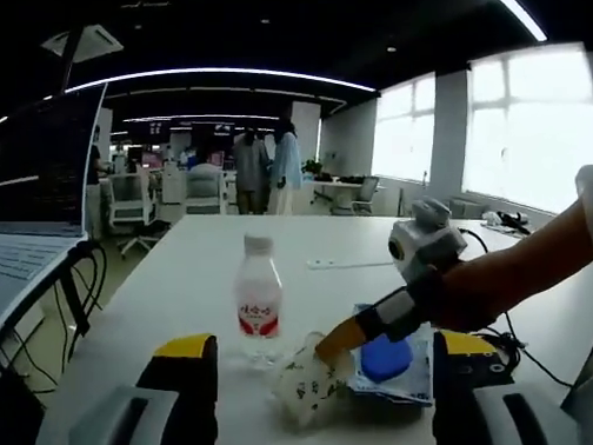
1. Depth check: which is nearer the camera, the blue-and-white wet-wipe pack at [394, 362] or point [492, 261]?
point [492, 261]
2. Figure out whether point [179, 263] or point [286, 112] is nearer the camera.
point [179, 263]
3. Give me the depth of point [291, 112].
5.87 metres
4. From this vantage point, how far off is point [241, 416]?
0.20 metres
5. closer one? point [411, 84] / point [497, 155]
point [497, 155]
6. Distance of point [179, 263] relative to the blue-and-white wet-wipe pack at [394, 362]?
0.53 metres
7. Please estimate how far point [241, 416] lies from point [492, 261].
0.30 metres
